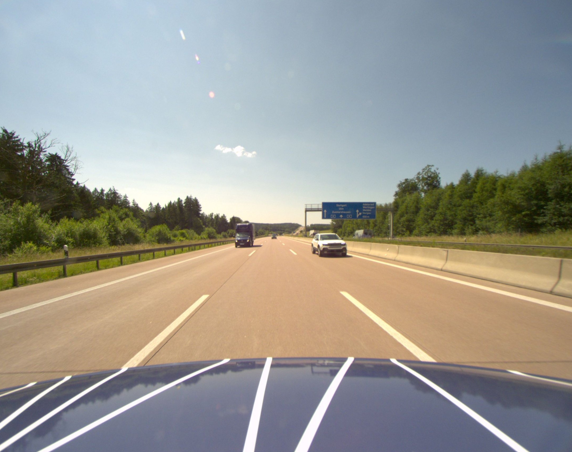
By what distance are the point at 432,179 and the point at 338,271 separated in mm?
78789

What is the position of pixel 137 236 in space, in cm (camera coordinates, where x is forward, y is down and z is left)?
(4655, 225, 3025)

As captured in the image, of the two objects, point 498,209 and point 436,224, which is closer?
point 498,209

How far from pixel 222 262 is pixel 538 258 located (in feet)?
44.2

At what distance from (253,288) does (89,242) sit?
31949 millimetres

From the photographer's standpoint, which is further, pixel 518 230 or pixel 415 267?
pixel 518 230

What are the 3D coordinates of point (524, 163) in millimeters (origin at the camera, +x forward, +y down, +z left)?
(50464, -11711, -45538)

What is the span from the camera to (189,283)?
27.4ft

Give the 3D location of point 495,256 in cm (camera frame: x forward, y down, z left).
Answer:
(784, 97, -636)

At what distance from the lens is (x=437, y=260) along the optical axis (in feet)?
32.5

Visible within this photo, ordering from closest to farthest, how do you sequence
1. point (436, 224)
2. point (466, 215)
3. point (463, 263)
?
point (463, 263) < point (466, 215) < point (436, 224)

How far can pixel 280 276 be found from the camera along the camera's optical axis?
9.48 metres

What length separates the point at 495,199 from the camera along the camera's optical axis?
124 ft

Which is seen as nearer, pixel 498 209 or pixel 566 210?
pixel 566 210

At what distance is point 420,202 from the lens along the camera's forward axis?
70235mm

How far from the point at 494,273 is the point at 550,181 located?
134 feet

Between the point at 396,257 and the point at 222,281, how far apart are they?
9.21 meters

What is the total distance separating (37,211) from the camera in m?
24.4

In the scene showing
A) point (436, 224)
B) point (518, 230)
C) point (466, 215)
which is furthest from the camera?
point (436, 224)

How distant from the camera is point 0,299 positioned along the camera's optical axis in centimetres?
630

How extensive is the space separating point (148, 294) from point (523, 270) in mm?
10343

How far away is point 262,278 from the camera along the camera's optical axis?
8966mm

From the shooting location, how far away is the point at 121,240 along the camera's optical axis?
44400 mm
